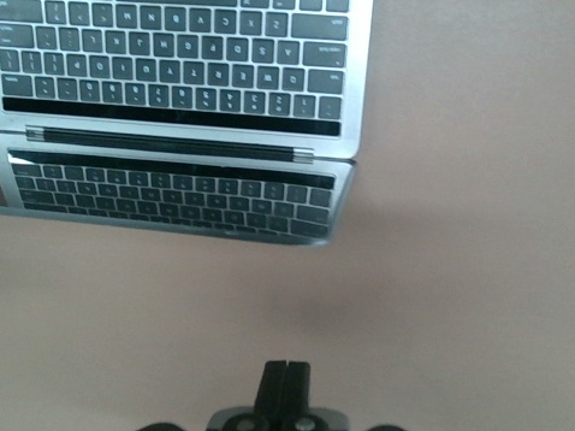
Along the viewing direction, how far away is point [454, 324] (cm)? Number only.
37.1

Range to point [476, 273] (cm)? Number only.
35.8

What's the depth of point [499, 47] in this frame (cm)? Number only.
31.7

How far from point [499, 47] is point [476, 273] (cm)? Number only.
16.9

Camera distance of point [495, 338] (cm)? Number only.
36.8

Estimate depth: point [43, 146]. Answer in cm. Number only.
38.6

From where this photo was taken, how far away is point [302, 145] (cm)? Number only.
35.0

